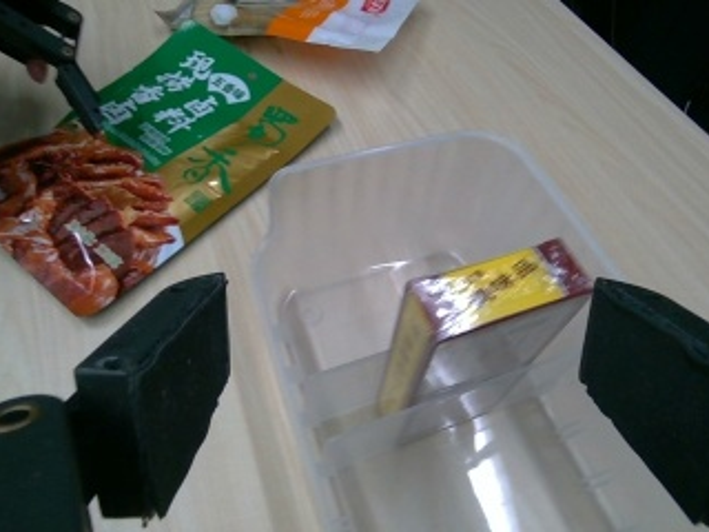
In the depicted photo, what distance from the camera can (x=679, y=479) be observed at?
0.237 feet

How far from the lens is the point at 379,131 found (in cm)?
37.8

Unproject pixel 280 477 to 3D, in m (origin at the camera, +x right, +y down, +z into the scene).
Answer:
(-0.036, 0.104, 0.236)

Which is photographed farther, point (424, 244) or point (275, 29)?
point (275, 29)

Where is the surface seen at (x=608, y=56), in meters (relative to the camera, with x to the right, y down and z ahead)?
(0.245, -0.202, 0.460)

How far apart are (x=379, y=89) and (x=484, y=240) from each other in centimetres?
18.7

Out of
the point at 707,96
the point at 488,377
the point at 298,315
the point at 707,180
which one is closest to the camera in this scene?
the point at 488,377

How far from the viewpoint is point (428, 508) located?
0.233 m

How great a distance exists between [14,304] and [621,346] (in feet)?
1.018

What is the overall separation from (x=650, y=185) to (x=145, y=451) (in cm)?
40.5

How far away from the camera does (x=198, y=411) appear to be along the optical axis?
0.080 meters

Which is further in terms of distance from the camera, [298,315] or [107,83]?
[107,83]

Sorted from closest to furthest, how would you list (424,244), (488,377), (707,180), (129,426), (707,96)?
(129,426)
(488,377)
(424,244)
(707,180)
(707,96)

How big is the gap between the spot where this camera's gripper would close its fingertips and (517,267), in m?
0.064

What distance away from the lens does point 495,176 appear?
25.4 centimetres

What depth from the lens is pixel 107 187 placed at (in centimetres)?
31.5

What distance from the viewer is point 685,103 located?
4.147 feet

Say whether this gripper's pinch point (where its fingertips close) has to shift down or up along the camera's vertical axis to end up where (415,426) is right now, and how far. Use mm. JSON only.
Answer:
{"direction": "down", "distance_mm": 68}

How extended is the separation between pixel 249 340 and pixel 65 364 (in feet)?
0.322

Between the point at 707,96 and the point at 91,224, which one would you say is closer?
the point at 91,224

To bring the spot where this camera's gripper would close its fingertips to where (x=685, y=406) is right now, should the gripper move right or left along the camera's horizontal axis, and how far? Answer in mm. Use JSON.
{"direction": "right", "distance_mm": 39}

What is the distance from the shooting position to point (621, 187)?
36.3 cm

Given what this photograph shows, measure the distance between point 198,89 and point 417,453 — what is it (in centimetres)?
31.3

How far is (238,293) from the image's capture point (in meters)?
0.291

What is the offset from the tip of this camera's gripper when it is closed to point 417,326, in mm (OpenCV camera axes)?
(11, 13, 45)

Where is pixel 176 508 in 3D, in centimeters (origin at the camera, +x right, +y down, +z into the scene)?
(-8.4, 11.4, 22.6)

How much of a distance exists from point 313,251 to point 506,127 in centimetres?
21.5
